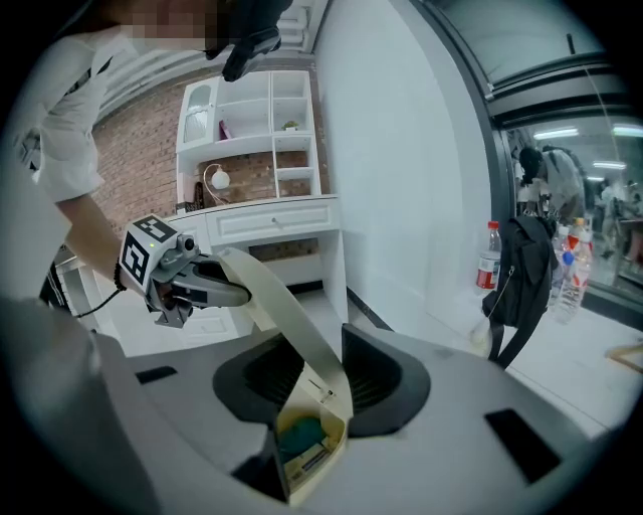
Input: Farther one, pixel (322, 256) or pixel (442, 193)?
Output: Pixel (322, 256).
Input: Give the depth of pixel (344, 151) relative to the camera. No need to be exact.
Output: Roughly 95 centimetres.
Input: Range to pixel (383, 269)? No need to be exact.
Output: Roughly 73 centimetres.
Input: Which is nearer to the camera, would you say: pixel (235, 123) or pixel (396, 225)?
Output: Pixel (396, 225).
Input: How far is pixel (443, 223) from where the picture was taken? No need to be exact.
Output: Roughly 37 centimetres.
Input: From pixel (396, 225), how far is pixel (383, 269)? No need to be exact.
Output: Roughly 24 centimetres.
